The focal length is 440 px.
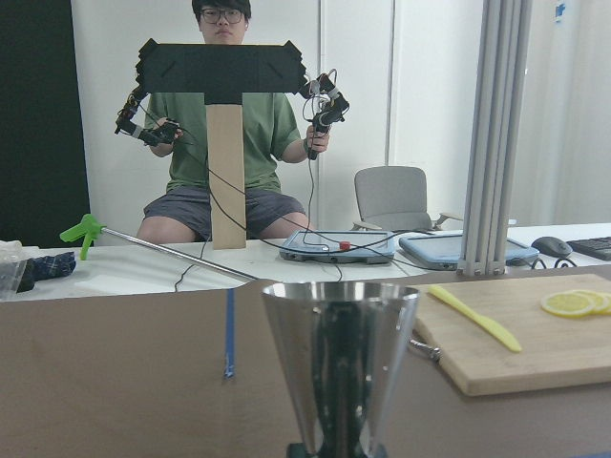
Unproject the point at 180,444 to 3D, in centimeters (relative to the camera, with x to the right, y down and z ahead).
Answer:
(-9.6, 16.4, 34.1)

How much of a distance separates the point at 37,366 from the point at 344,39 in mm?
2379

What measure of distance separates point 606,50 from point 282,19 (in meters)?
1.650

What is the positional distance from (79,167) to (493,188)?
219.4 centimetres

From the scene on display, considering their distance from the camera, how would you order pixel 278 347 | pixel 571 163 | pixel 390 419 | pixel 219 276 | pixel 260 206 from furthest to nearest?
pixel 571 163 → pixel 260 206 → pixel 219 276 → pixel 390 419 → pixel 278 347

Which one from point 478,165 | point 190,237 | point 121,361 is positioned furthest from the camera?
point 190,237

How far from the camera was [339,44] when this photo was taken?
8.039 ft

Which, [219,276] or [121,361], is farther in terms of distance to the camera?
[219,276]

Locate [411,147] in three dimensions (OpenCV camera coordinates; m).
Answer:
(0.636, -0.505, 2.665)

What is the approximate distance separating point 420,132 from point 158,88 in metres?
1.855

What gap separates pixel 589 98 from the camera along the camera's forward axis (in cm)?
231.2

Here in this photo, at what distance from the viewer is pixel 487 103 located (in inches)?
24.42

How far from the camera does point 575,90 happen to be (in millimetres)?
2376

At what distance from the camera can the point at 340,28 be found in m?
2.432

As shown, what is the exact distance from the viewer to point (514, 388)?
39.9 centimetres

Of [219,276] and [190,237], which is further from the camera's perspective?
[190,237]

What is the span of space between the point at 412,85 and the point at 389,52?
22.9 centimetres

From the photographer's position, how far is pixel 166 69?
1.139 meters

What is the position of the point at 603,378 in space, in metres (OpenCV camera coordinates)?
(0.279, 0.138, 0.413)

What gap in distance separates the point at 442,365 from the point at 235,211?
2.888ft

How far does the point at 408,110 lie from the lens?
261.0 centimetres

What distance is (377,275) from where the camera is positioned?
3.354 feet

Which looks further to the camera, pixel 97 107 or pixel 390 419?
pixel 97 107
